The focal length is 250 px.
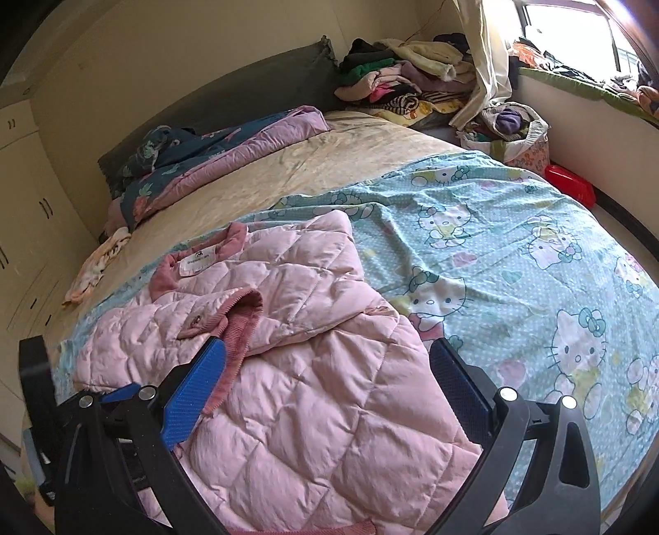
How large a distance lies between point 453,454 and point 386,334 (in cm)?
11.9

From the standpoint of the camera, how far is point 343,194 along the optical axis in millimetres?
473

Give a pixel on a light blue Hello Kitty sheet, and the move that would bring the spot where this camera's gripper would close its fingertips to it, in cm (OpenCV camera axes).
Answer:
[515, 263], offset (23.0, -4.6, 12.2)

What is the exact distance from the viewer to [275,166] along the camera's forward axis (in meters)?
0.855

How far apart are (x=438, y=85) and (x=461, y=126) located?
296 mm

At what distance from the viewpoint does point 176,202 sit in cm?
107.5

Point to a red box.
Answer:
[570,186]

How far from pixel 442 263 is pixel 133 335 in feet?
1.367

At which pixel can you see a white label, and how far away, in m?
(196, 261), 0.449 m

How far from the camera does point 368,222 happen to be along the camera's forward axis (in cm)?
41.0

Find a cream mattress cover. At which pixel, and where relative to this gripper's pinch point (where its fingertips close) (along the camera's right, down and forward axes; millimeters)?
(288, 164), offset (-140, -405, 688)

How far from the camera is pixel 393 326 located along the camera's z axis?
22.2 centimetres

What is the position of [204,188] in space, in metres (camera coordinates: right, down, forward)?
(-0.572, -0.382, 1.031)

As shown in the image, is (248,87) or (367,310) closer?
(367,310)

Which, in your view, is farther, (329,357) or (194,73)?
(194,73)

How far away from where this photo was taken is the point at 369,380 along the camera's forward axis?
0.183 metres

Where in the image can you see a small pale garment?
(95, 267)

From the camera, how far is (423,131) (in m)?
1.251

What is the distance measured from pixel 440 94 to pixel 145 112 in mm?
2257

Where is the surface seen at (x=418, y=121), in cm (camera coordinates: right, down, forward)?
(52.7, -87.4, 122.5)

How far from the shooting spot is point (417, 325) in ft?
0.781

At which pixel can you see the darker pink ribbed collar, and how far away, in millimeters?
[236,237], 427 millimeters

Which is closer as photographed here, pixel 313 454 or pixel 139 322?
pixel 313 454
